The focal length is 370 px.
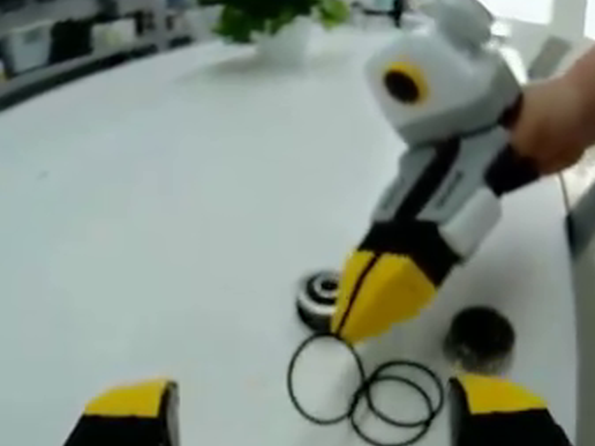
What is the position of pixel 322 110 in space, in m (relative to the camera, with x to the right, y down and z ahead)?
(0.039, -0.179, 0.577)

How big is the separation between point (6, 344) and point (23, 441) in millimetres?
86

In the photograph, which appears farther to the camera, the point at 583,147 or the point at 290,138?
the point at 290,138

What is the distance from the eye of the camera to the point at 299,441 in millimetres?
167

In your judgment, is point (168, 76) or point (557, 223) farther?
point (168, 76)

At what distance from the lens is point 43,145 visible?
20.34 inches

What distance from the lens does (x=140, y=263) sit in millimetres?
281

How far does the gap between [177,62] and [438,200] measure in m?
1.05

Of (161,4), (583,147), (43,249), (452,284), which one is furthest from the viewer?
(161,4)

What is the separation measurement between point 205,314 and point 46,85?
2.69m

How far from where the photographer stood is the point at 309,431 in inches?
6.78

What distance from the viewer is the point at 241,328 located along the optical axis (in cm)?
23.0

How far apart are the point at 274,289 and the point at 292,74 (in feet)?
2.13

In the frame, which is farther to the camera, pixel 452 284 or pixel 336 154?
pixel 336 154

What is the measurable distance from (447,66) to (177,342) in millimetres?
223

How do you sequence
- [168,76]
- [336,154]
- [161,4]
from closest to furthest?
[336,154] → [168,76] → [161,4]

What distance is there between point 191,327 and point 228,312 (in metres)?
0.03

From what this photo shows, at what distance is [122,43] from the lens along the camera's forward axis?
210.4cm

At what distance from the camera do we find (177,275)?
0.27 m

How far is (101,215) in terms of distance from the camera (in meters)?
0.34

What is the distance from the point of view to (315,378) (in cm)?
19.9

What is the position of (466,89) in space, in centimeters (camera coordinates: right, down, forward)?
(8.5, -6.7, 16.7)

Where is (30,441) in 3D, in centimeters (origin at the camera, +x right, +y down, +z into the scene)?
(-15.4, 12.8, 14.8)
